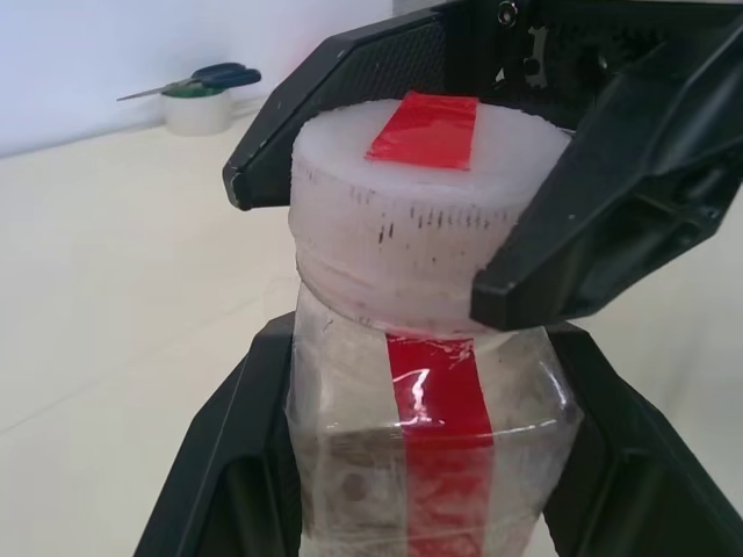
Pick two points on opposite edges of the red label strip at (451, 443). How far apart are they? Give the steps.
True size ≈ 1.1 cm
Edge pixels: (405, 448), (492, 439)
Size in pixels = √((492 - 405)² + (448 - 439)²) = 87 px
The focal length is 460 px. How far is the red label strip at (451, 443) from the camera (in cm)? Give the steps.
Distance from the camera = focal length × true size / size in pixels = 460 × 1.1 / 87 = 5.8 cm
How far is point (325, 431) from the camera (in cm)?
6.0
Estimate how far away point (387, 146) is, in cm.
6.2
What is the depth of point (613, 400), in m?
0.064
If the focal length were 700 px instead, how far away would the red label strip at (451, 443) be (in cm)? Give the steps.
Distance from the camera = focal length × true size / size in pixels = 700 × 1.1 / 87 = 8.9 cm
